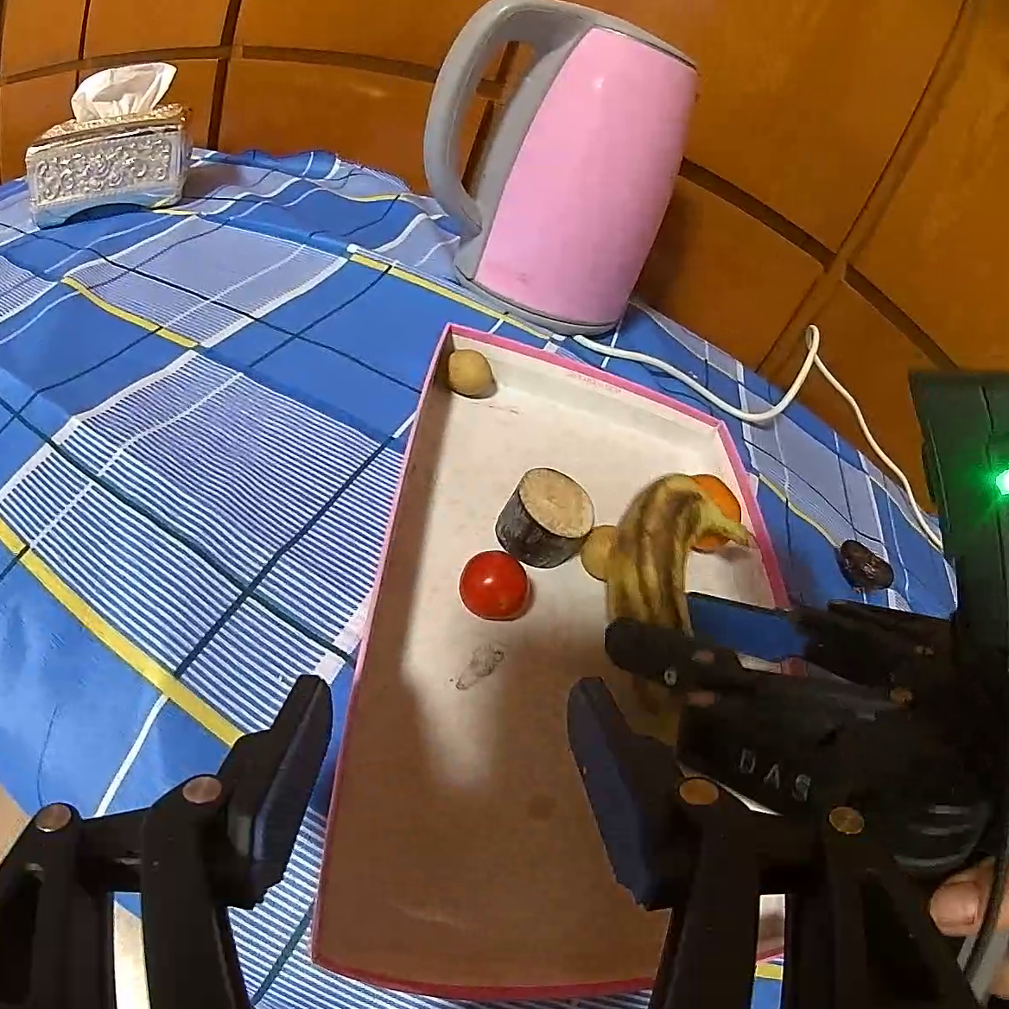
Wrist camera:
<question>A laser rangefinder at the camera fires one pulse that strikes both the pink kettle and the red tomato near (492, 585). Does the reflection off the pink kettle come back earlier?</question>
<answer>no</answer>
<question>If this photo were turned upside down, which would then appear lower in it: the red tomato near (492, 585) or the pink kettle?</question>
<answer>the pink kettle</answer>
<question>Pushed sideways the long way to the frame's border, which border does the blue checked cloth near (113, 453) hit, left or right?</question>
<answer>right</answer>
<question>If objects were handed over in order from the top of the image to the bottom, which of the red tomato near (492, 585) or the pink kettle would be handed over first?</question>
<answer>the pink kettle</answer>
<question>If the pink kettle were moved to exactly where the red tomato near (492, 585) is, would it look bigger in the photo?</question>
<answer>yes</answer>
